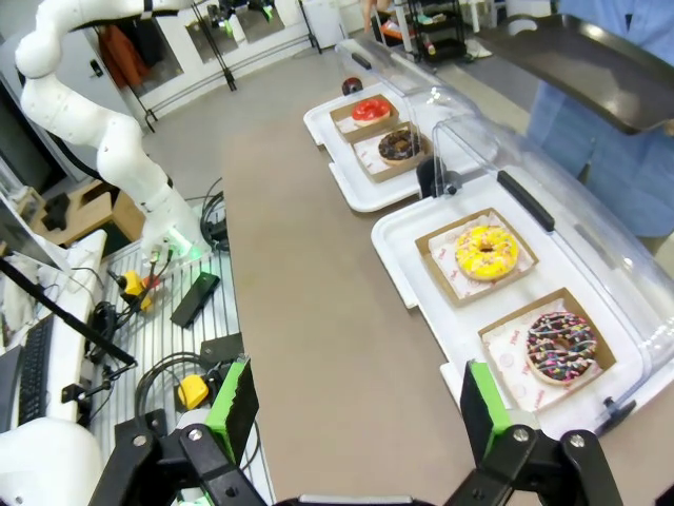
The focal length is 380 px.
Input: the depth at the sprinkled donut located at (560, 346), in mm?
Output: 399 mm
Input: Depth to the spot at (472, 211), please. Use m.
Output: 0.604 m
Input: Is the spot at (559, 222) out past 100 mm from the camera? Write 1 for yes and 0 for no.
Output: 1
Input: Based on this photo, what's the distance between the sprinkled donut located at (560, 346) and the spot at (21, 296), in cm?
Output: 144.2 cm
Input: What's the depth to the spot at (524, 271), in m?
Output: 0.496 m
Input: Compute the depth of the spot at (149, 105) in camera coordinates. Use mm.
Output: 3735 mm
